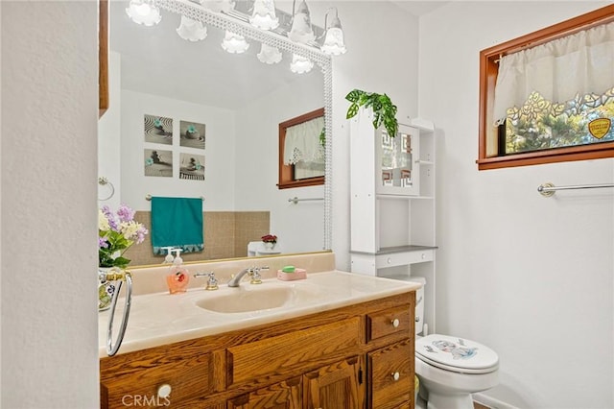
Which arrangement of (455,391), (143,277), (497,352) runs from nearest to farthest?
(143,277) < (455,391) < (497,352)

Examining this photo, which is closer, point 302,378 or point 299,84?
point 302,378

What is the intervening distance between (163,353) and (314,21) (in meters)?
1.79

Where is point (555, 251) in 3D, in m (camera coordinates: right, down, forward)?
(1.30, 0.24, 1.94)

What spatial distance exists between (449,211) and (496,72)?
2.91 ft

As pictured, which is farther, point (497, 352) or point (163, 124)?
point (497, 352)

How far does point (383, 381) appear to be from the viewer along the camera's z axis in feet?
4.85

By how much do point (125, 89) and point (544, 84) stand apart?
2.08 meters

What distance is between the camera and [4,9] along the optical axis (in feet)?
1.55

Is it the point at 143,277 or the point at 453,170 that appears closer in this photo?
the point at 143,277

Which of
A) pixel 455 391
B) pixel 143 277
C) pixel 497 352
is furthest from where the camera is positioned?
pixel 497 352

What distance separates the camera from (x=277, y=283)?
167 cm

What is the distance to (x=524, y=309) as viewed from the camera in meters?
2.05

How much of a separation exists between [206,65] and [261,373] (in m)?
1.30

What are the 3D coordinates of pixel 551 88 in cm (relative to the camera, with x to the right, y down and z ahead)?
(131, -62, 198)

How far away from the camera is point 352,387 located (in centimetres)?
136

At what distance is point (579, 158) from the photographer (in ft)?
6.06

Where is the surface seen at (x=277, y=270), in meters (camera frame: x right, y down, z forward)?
(-0.14, 0.32, 1.81)

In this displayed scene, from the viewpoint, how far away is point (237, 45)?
175cm

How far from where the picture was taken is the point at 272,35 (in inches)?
73.0

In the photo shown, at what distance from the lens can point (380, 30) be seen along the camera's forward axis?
7.62ft

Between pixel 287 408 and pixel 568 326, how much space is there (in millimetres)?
1575

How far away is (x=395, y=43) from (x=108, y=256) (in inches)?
82.9
